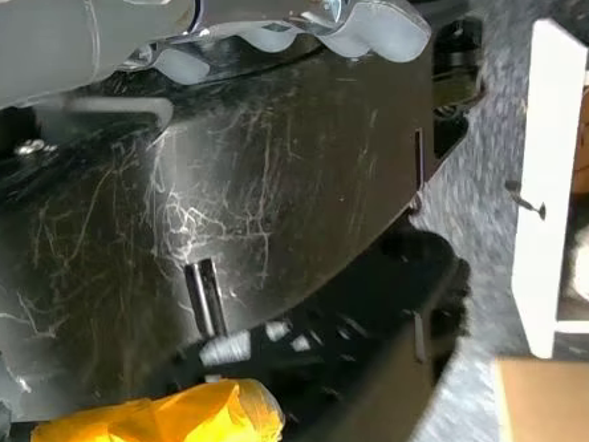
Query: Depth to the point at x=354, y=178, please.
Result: 0.244 m from the camera.
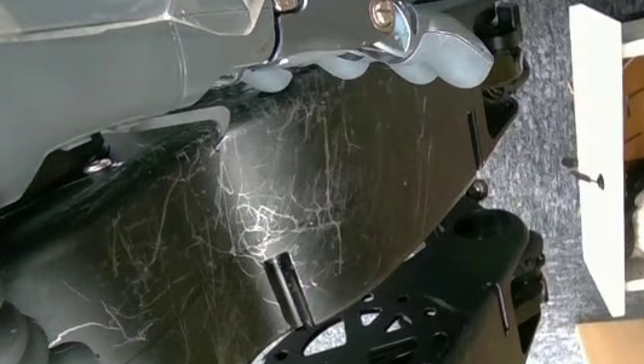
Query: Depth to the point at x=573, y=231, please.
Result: 0.834 m from the camera.
